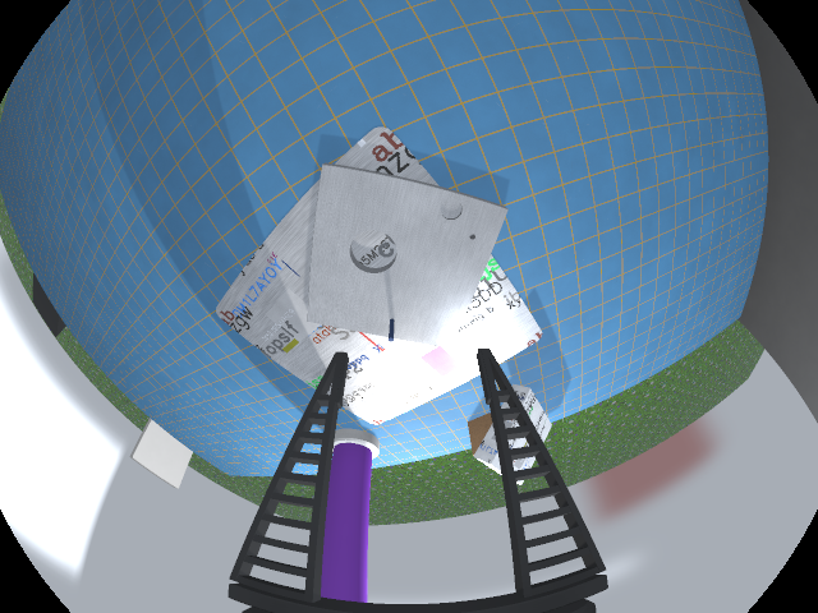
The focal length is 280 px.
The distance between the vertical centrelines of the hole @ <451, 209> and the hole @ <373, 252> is 76 millimeters.
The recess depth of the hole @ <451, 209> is 4 millimeters.
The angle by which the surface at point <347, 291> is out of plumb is 90 deg.
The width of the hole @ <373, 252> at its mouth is 42 millimeters.
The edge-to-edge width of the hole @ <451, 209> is 18 millimeters.
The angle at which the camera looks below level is 55 deg.
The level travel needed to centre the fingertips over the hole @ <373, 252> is 32 millimeters.
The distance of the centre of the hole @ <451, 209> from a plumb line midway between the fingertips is 49 millimeters.
